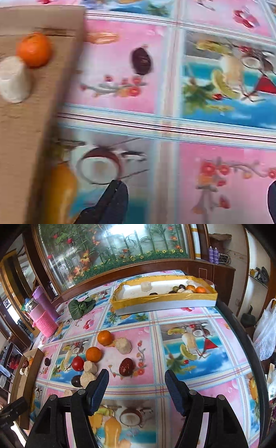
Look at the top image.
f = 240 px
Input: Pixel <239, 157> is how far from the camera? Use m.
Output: Roughly 0.184m
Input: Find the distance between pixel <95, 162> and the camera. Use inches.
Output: Roughly 7.1in
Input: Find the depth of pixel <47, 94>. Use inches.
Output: Roughly 8.4in
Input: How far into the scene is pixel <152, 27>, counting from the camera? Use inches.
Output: Roughly 10.9in
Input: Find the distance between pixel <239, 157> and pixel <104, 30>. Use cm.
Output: Roughly 20.2cm
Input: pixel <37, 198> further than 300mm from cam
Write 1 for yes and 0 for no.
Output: 0
